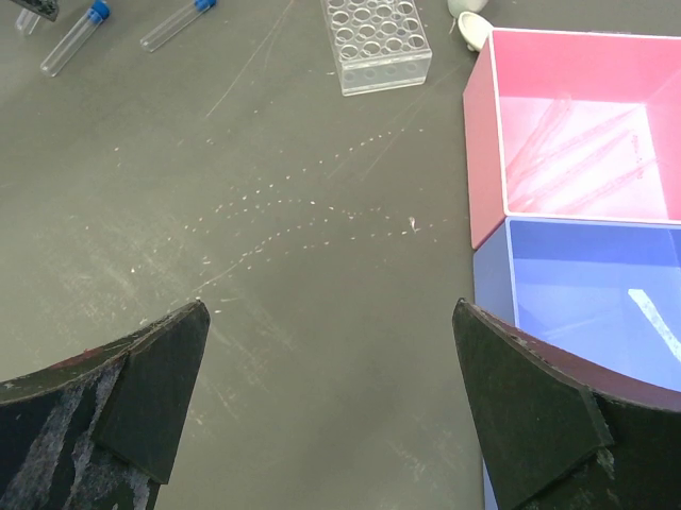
* **pixel x=541, y=360 or pixel x=4, y=320 in front:** Pixel x=541, y=360.
* **straight-line distance pixel x=541, y=360 to pixel x=4, y=320:** 364 millimetres.
* **pixel x=647, y=279 to pixel x=517, y=418 dist:** 287 millimetres.
* **pixel x=166, y=454 depth (from camera):** 115 millimetres.
* **foreground pick, pixel x=517, y=418 vs pixel x=647, y=279:** Pixel x=517, y=418.
